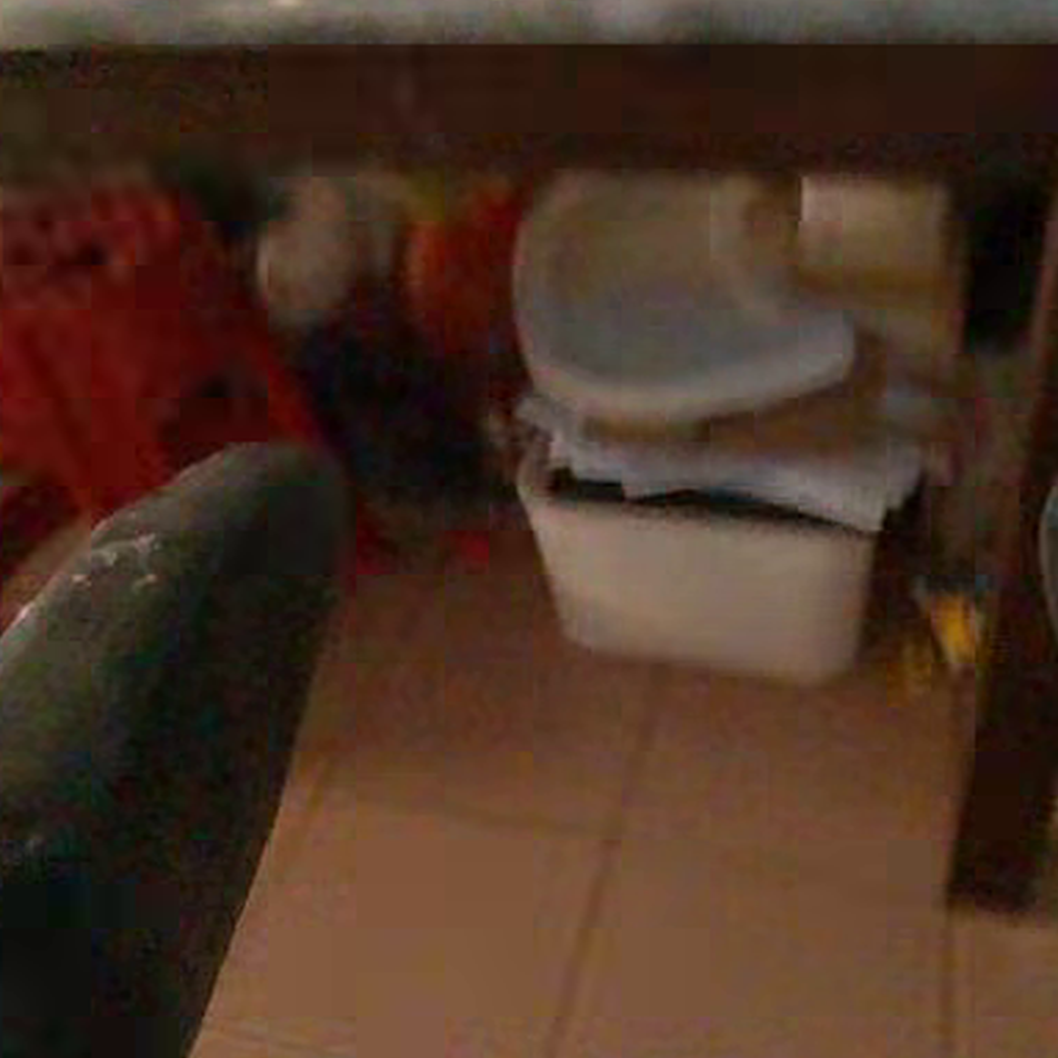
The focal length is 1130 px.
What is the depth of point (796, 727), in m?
0.972
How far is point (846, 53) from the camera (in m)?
0.464
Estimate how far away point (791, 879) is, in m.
0.871
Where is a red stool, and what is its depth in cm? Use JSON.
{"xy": [78, 343], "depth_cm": 78.9}
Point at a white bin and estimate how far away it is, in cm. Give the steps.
Position in the image: (680, 587)
Opposite edges: (540, 544), (861, 625)
Apparent size = √((861 − 540)² + (625 − 544)²) = 331 px
Physical size ≈ 28.3 cm
Depth = focal length × physical size / apparent size = 1130 × 28.3 / 331 = 96.6 cm
